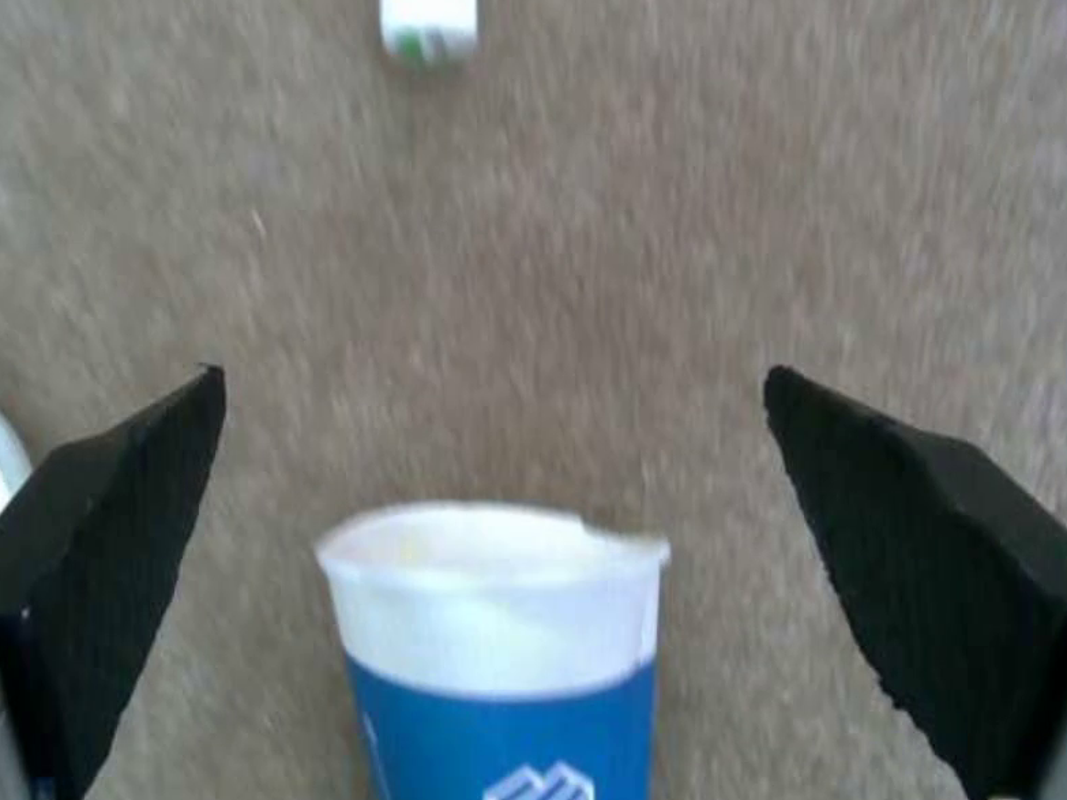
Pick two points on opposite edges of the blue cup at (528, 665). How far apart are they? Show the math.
Actual size ≈ 7.5 cm
Opposite edges: (347, 663), (652, 668)
Apparent size = sqrt((652 - 347)^2 + (668 - 663)^2) = 305 px
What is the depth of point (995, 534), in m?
0.077
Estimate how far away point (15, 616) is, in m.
0.070
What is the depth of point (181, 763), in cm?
23.2
